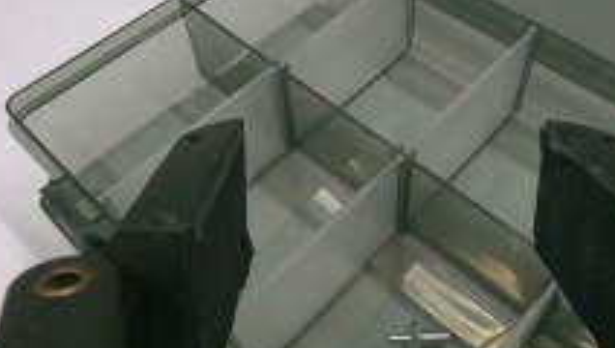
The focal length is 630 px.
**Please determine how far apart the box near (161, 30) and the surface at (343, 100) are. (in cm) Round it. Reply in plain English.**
7 cm

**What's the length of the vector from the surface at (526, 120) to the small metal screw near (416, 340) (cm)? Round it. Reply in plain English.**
~9 cm

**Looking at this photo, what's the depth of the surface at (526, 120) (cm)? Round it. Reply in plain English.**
Approximately 22 cm.

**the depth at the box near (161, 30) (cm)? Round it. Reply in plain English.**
21 cm from the camera.

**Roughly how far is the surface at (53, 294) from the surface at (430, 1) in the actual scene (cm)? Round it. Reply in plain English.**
About 18 cm.

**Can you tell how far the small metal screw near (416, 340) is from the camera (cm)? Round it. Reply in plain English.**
Roughly 18 cm from the viewpoint.

